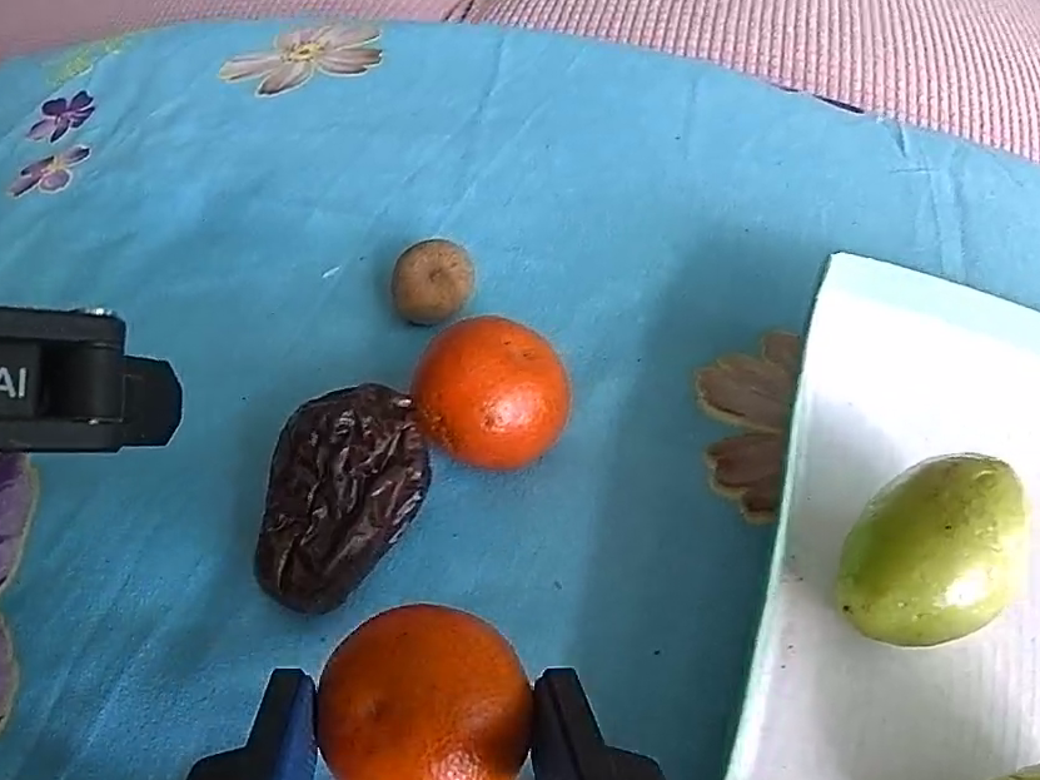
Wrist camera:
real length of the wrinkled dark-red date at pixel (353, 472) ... 2 inches
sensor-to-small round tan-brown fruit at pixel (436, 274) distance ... 9 inches
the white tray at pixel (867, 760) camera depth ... 5 inches
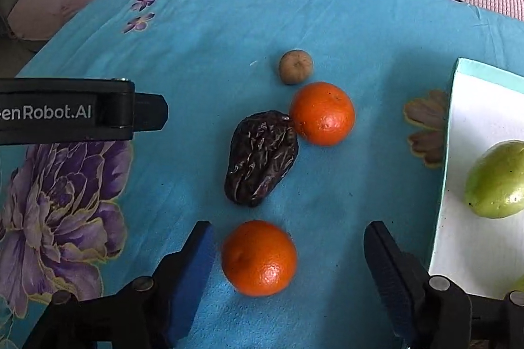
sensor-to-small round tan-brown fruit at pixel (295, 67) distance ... 8 inches
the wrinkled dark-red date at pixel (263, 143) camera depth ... 6 inches
